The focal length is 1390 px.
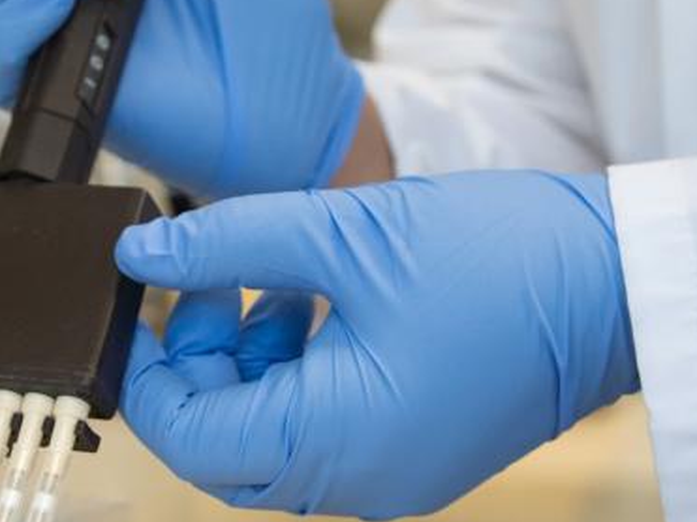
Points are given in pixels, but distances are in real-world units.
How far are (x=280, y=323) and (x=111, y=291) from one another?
14 centimetres

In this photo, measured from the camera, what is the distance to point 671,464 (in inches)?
22.5

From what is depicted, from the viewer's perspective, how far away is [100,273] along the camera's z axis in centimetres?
52

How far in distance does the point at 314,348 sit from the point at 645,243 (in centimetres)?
14

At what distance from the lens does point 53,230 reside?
54 cm

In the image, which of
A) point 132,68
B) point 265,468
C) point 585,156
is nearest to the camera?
point 265,468

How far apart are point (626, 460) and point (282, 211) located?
837 mm

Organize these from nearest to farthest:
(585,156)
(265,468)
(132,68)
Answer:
(265,468) < (132,68) < (585,156)

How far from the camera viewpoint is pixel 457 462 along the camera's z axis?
0.57 m

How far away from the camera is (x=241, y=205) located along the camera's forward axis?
0.55 m

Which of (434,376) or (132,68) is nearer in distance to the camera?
(434,376)

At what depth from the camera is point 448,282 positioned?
559 mm

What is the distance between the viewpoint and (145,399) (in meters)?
0.55

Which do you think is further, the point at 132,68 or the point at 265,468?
the point at 132,68

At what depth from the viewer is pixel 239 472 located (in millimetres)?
542

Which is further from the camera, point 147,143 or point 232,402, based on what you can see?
point 147,143

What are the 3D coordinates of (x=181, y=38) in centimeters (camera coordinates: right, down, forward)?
(-9, -12, 77)

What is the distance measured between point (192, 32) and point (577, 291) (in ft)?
1.00

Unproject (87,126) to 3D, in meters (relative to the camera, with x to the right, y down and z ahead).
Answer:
(-0.12, -0.06, 0.63)

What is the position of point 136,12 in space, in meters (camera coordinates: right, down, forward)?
(-0.11, -0.12, 0.69)

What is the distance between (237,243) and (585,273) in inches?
5.6

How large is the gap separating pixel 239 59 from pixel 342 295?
27 centimetres

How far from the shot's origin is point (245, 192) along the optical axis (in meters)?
0.83
